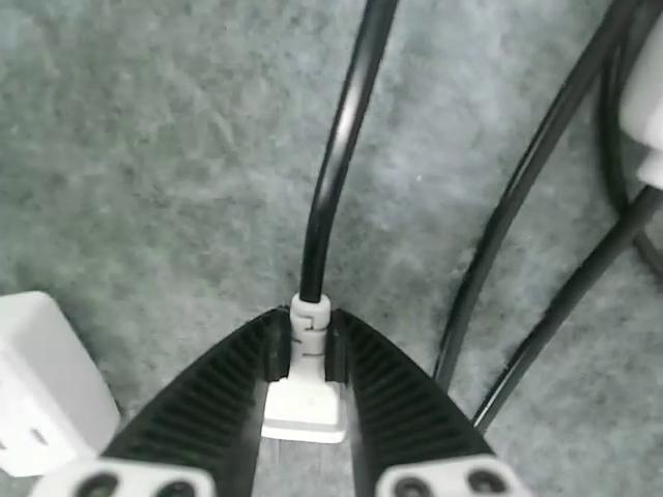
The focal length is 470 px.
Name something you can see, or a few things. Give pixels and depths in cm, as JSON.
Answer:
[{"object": "white socket block", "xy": [40, 383], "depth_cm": 12.5}, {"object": "white two-prong plug", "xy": [303, 399], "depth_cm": 13.3}]

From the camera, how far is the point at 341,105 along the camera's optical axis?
97mm

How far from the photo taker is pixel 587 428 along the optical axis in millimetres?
150

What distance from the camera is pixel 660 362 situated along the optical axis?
14.1cm

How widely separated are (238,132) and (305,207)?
2.6 cm

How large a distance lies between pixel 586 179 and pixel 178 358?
125 millimetres

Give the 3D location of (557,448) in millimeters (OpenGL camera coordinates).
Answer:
(75, -67, -153)

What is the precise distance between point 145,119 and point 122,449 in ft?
0.253

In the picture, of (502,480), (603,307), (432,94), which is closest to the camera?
(502,480)

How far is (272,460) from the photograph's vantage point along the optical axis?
15.7 cm

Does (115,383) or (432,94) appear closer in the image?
(432,94)

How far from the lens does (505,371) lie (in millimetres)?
143

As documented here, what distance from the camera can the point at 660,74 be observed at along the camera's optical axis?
10.4 cm

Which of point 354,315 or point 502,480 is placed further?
point 354,315

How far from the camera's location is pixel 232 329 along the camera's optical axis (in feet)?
0.459

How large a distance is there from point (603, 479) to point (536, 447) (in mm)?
29

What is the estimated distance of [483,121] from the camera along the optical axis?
4.59 inches

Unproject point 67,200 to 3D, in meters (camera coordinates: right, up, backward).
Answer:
(-0.069, 0.012, -0.127)
